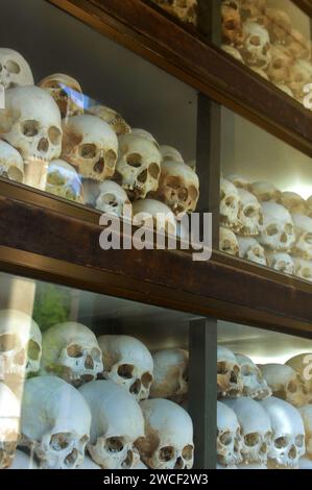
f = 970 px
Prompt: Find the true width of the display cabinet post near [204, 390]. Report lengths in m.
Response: 0.06 metres.

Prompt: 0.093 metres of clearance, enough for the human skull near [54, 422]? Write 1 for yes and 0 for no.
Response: 0

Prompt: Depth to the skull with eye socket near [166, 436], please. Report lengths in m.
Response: 1.96 metres.

